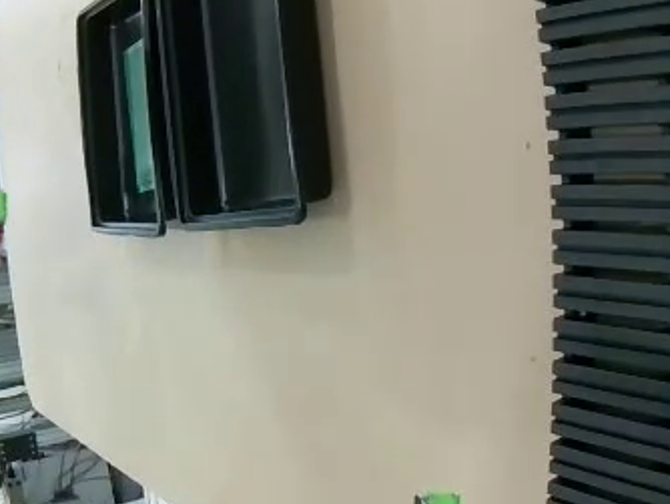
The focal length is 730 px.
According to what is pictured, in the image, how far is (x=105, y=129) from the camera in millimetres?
585

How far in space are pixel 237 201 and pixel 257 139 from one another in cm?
4.6

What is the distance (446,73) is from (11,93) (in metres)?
0.732

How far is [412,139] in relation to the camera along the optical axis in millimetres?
337

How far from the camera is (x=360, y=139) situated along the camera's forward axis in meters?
0.366

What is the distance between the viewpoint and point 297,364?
0.429 m

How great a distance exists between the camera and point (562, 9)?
0.242 metres

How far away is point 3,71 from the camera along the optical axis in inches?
35.23

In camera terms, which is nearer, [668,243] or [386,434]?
[668,243]

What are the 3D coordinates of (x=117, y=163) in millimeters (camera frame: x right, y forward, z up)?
(-181, 590, 77)

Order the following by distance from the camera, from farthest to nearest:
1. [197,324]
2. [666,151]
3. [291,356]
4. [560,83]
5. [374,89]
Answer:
[197,324] → [291,356] → [374,89] → [560,83] → [666,151]

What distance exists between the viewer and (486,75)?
0.299 metres

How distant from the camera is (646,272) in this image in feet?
0.751

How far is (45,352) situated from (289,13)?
0.659 metres

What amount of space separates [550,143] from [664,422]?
4.13 inches

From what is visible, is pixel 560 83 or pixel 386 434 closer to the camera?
pixel 560 83

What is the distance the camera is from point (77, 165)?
69.1 cm

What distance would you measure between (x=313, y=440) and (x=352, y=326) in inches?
3.33

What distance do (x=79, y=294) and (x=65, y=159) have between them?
14.3cm

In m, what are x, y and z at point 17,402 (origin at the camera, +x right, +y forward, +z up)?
(-1.173, 2.468, -0.545)

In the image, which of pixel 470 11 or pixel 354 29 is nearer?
pixel 470 11

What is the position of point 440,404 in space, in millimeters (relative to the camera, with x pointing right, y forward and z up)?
(51, 341, -72)

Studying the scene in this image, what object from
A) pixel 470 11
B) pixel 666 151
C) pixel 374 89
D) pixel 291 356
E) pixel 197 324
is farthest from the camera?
pixel 197 324
